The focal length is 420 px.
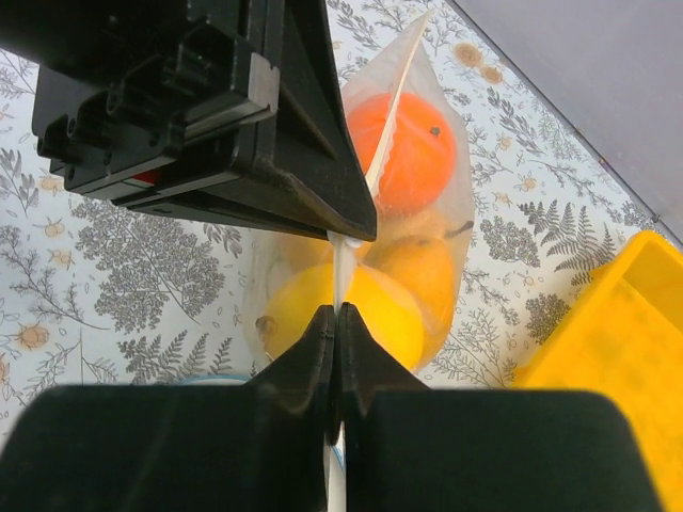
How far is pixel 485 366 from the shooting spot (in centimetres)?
39.2

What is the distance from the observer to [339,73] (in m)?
0.486

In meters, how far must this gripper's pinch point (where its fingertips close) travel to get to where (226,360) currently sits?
0.232

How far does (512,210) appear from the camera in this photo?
46.2cm

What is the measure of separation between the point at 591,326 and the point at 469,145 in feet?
0.774

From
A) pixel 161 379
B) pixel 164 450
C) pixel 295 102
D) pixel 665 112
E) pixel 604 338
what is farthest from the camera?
pixel 665 112

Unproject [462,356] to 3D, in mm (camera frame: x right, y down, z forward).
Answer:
(113, 90, 391)

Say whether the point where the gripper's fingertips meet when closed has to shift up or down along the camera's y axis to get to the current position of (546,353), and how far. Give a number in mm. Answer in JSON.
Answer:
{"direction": "down", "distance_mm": 57}

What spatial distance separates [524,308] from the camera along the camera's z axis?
0.421m

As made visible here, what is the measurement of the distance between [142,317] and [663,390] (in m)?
0.501

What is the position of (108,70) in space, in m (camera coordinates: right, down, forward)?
(-0.050, -0.041, 0.089)

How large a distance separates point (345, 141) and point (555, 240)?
1.289 feet

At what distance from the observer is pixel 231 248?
1.269 ft

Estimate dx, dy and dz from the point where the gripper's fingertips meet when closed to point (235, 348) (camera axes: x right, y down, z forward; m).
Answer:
(-0.089, 0.055, 0.206)

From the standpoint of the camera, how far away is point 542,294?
0.432m

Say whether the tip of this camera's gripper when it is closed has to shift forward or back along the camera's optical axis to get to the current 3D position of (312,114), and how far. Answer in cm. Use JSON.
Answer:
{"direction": "back", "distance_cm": 2.2}

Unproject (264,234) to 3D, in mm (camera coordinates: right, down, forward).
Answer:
(-72, -25, 392)

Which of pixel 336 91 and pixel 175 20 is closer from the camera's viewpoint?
pixel 175 20

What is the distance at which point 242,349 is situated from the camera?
1.170 ft

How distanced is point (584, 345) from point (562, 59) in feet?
1.158

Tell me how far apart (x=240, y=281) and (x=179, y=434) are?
35.5 centimetres

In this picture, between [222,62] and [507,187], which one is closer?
[222,62]

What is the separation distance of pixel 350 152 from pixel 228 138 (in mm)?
65

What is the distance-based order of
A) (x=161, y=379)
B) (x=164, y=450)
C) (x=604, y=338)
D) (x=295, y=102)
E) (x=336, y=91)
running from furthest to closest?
1. (x=604, y=338)
2. (x=161, y=379)
3. (x=336, y=91)
4. (x=295, y=102)
5. (x=164, y=450)

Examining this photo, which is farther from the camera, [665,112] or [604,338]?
[665,112]

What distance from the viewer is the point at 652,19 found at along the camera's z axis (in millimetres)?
426

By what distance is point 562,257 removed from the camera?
0.453m
